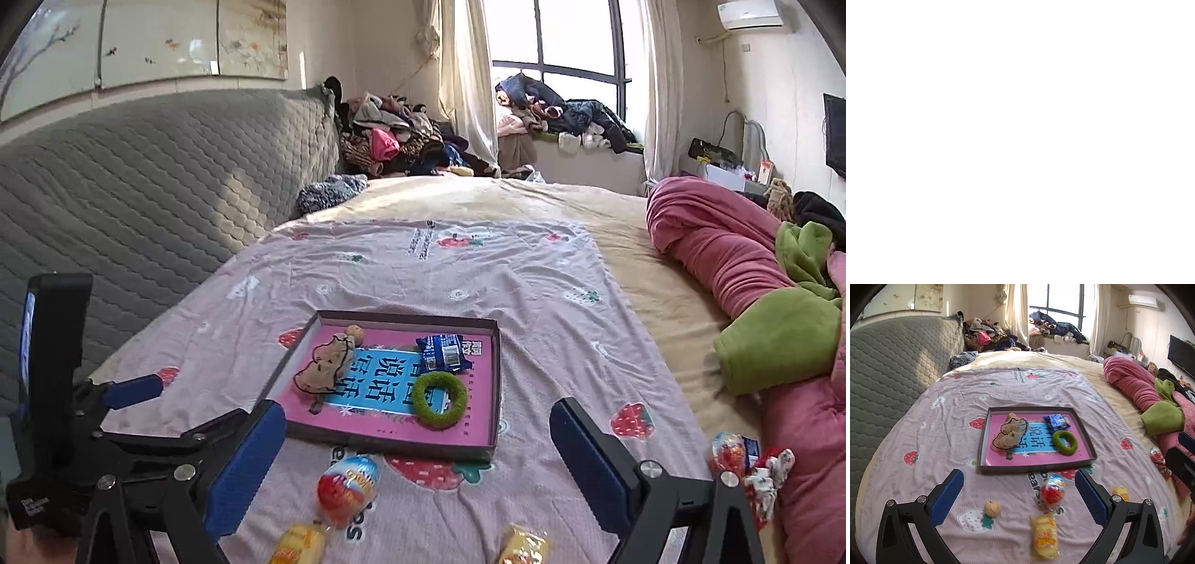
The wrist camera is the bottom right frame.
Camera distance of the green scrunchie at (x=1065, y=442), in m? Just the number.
0.380
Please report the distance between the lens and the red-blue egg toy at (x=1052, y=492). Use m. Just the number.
0.227
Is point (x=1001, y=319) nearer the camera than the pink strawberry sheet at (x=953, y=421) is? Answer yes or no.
No
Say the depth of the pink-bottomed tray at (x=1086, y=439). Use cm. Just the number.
36.9
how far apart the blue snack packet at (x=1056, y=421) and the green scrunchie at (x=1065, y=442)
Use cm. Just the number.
7.4
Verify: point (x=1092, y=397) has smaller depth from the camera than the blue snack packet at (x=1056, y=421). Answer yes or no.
No
